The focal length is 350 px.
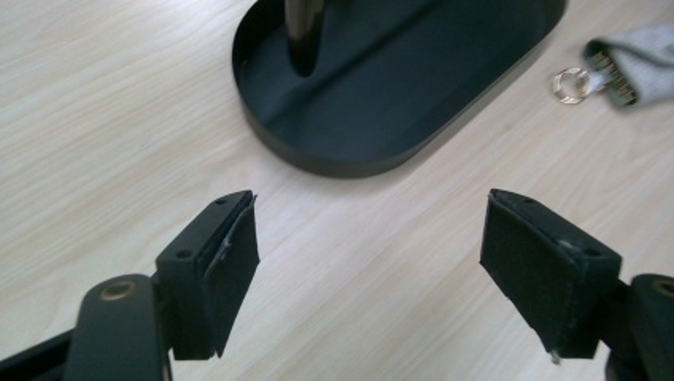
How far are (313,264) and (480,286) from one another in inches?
4.19

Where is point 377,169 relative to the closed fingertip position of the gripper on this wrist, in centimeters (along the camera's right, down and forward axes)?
(1.6, -2.1, 11.0)

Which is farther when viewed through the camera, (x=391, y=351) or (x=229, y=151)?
(x=229, y=151)

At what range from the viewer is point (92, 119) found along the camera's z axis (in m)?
0.228

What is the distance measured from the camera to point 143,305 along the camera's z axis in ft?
0.198

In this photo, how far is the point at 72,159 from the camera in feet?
0.712

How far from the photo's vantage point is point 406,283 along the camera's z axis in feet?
0.700

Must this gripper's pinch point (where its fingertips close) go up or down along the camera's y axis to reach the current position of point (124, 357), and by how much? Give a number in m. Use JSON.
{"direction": "down", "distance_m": 0.017}

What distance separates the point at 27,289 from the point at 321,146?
18.9cm

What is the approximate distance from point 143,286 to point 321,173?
16.4 centimetres

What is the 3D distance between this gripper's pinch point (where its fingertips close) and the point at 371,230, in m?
0.111

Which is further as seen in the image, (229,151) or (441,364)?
(229,151)

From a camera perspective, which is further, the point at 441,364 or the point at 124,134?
the point at 124,134

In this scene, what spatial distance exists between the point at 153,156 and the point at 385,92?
16.7cm

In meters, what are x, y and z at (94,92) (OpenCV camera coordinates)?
(-0.166, -0.067, 0.234)

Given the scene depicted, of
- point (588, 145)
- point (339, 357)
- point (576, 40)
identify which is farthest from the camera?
point (576, 40)

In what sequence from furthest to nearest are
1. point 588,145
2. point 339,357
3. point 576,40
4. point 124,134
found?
point 576,40 > point 588,145 > point 124,134 > point 339,357

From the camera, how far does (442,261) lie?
0.723ft

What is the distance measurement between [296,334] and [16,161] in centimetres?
20.3

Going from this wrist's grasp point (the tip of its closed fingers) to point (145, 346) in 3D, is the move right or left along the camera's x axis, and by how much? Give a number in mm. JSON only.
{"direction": "left", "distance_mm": 38}

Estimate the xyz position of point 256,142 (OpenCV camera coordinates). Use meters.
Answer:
(-0.055, -0.033, 0.234)

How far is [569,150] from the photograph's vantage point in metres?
0.259

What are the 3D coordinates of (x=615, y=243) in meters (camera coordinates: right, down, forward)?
(0.193, 0.037, 0.237)

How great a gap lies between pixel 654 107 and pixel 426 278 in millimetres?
248

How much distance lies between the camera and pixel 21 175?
0.690ft

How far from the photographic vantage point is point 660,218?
0.811ft

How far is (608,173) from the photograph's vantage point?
0.255m
